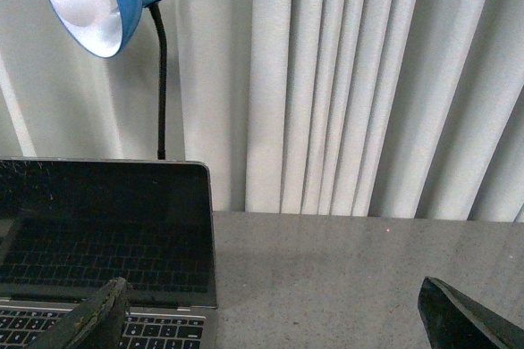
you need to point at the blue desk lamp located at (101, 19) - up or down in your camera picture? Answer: Up
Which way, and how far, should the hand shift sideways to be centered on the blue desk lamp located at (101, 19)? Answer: Left by 14.9 cm
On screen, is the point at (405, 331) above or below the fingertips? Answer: Below
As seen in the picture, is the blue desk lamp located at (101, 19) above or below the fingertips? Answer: Above
